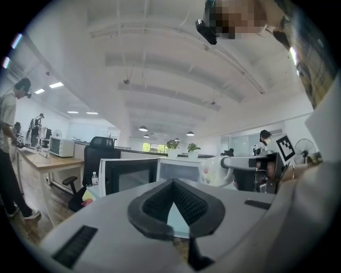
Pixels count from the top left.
Q1. Has the microwave door at (128, 179) got more than 0.54m of space between it and the camera? Reply YES or NO.
A1. NO

Q2. depth of the spot at pixel (194, 87)
Answer in a sentence.
A2. From the viewpoint of this photo, the spot at pixel (194, 87) is 2.93m away.

Q3. I'd like to know the distance between the microwave door at (128, 179) and the spot at pixel (103, 121). Answer in a sentence.
A3. The distance of the microwave door at (128, 179) from the spot at pixel (103, 121) is about 5.32m.

Q4. What's the z-distance of the spot at pixel (103, 121) from the camera? Answer in a sentence.
A4. The spot at pixel (103, 121) sits 3.87m from the camera.

Q5. The spot at pixel (175, 114): more than 2.9m from the lens or not? Reply YES or NO.
A5. YES

Q6. How much more remote from the camera is the spot at pixel (115, 186) than the spot at pixel (175, 184)? Answer in a sentence.
A6. The front-to-back separation from the spot at pixel (175, 184) back to the spot at pixel (115, 186) is 0.16m.

Q7. What is the depth value of the spot at pixel (213, 86)? Answer in a sentence.
A7. In camera coordinates, the spot at pixel (213, 86) has a depth of 2.56m.

